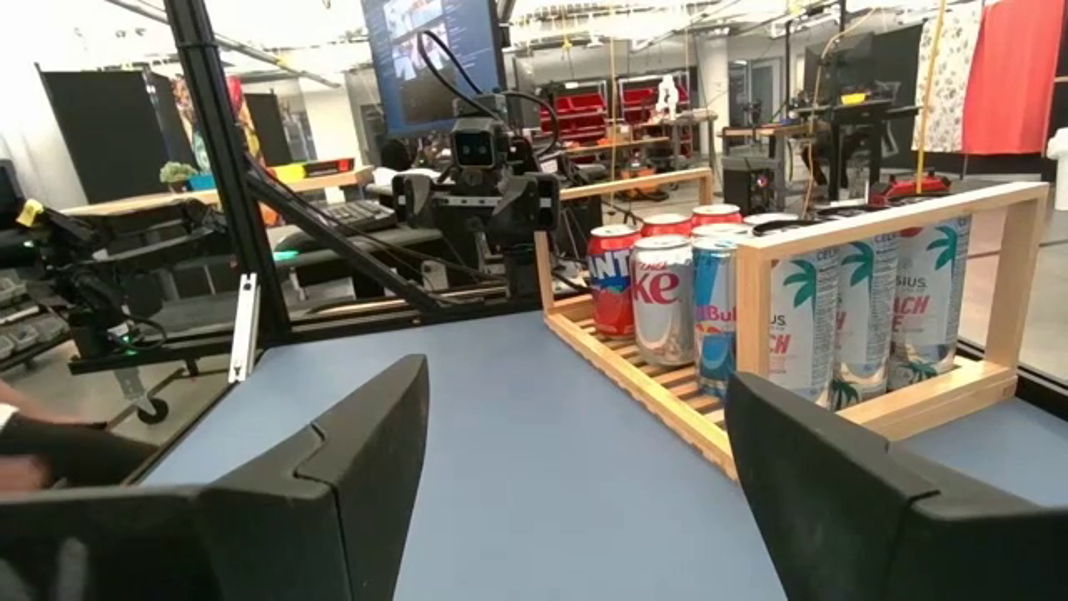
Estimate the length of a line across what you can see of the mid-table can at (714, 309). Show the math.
Real size ≈ 13.5 cm
Opposite edges: (714, 239), (714, 396)
Size in the image = 396 − 239 = 157 px
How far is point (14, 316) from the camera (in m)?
3.88
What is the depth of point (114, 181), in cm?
303.1
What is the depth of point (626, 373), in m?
0.51
